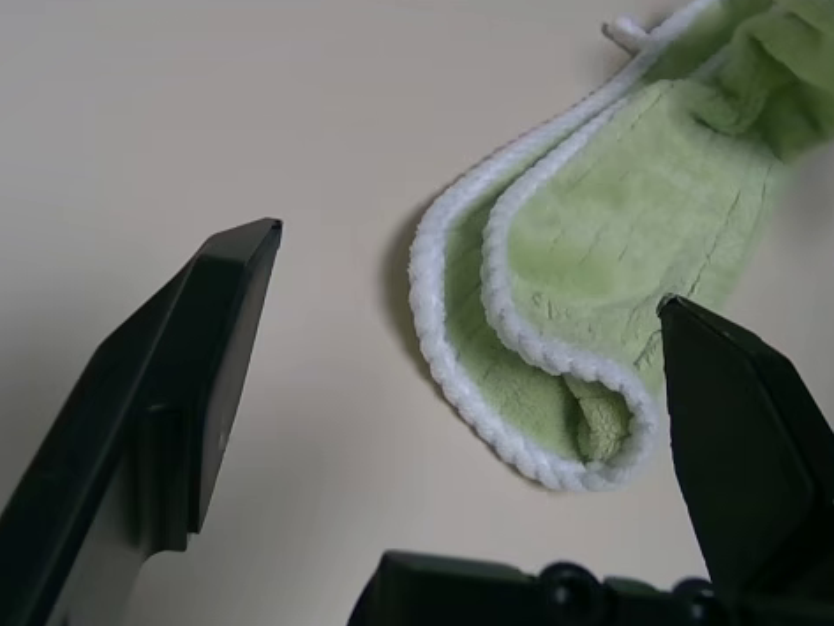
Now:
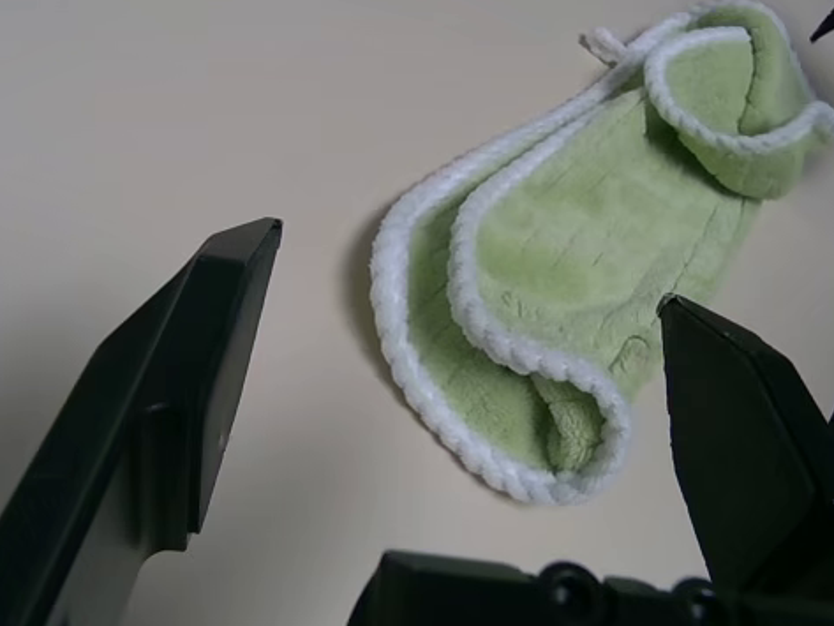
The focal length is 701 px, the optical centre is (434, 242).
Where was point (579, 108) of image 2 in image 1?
[601, 102]
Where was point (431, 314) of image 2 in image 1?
[465, 314]
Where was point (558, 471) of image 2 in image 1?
[587, 461]
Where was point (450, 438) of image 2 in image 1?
[486, 430]
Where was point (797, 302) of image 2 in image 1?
[816, 284]
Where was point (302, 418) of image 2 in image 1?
[349, 418]
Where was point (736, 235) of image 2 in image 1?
[757, 224]
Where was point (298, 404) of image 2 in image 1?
[345, 405]
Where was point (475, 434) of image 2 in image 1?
[509, 427]
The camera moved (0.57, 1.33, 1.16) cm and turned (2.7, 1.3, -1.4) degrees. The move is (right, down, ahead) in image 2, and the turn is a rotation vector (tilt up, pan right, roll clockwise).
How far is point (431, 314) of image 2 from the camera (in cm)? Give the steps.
Match in image 1: (465, 314)
Lens distortion: small
Corrected for the turn = (465, 314) rotated by (-2.7, -1.3, 1.4) degrees = (447, 348)
Shift in y = 348 - 314 = 34 px
Pixels from centre = 348 - 242 = 106 px
Depth = (focal length * move down - pixels from centre * move ahead) / shift = (701 * 1.33 - 106 * 1.16) / 34 = (932.33 - 122.96) / 34 = 809.37 / 34 = 23.8 cm
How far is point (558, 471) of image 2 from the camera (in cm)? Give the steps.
Match in image 1: (587, 461)
Lens distortion: small
Corrected for the turn = (587, 461) rotated by (-2.7, -1.3, 1.4) degrees = (567, 500)
Shift in y = 500 - 471 = 29 px
Pixels from centre = 500 - 242 = 258 px
Depth = (focal length * move down - pixels from centre * move ahead) / shift = (701 * 1.33 - 258 * 1.16) / 29 = (932.33 - 299.28) / 29 = 633.05 / 29 = 21.8 cm
